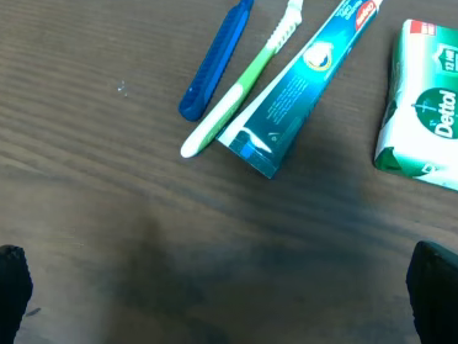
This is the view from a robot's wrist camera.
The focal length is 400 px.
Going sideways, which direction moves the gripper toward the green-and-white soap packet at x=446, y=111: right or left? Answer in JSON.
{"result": "right"}
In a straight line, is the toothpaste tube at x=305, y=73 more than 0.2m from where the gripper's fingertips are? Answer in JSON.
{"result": false}
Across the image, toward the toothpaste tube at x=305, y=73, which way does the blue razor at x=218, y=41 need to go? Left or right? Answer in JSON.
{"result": "right"}
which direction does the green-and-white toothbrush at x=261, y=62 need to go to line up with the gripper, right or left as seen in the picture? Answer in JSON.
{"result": "left"}
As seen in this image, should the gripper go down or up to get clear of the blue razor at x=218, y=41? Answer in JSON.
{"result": "down"}
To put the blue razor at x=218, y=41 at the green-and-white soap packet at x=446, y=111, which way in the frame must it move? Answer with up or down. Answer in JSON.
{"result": "down"}
